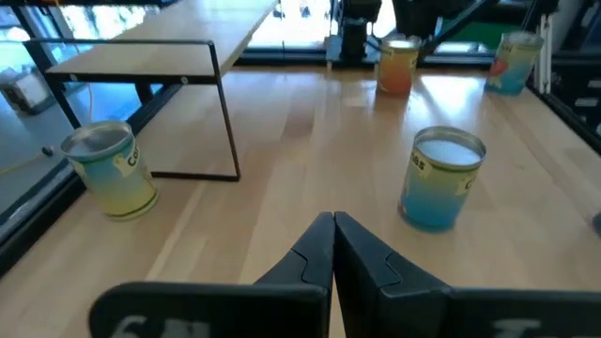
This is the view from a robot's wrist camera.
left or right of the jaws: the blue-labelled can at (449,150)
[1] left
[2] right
2
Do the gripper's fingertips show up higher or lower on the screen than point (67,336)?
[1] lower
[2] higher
2
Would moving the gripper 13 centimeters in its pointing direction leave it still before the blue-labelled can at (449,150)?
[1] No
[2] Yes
2
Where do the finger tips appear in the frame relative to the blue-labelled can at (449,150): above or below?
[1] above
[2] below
2
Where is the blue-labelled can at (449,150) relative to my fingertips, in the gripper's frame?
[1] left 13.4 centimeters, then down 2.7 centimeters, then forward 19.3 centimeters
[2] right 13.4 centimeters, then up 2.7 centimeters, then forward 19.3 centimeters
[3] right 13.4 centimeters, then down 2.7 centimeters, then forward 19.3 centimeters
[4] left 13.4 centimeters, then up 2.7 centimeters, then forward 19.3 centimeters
3
